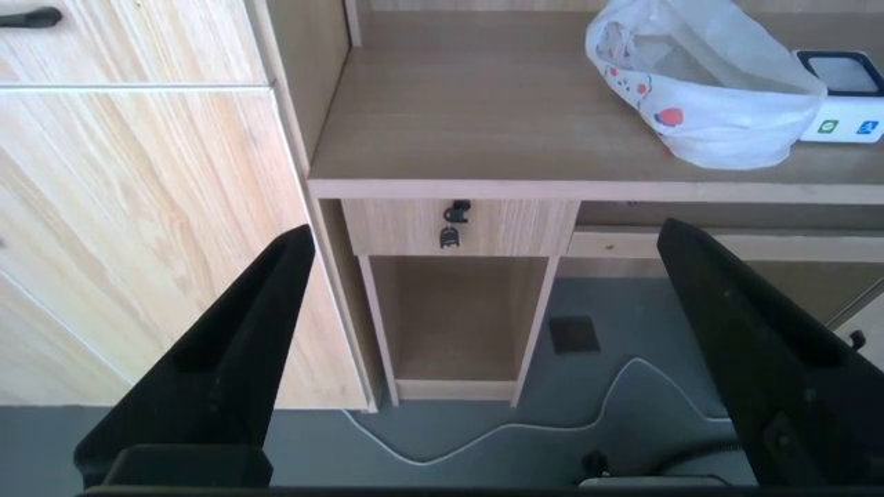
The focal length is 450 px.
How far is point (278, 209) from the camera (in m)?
0.552
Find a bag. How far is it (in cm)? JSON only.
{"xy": [698, 94], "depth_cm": 48.7}
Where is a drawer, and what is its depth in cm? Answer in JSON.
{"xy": [514, 227], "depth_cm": 58.5}
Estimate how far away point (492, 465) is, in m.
1.007
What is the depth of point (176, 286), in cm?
68.2
